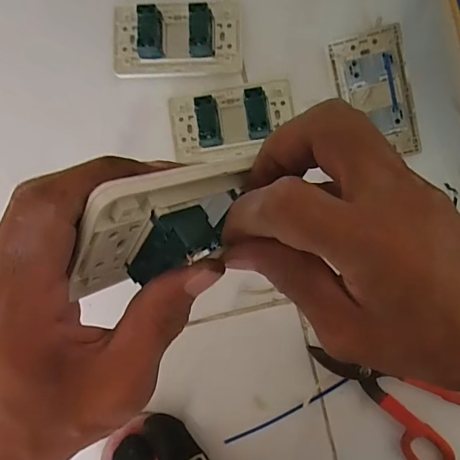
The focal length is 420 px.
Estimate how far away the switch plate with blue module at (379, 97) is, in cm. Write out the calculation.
Opposite edges: (382, 25), (405, 155)
True size: about 11.9 cm
Size in pixels = sqrt((405 - 382)^2 + (155 - 25)^2) = 132 px
Depth = focal length * true size / size in pixels = 420 * 11.9 / 132 = 37.9 cm
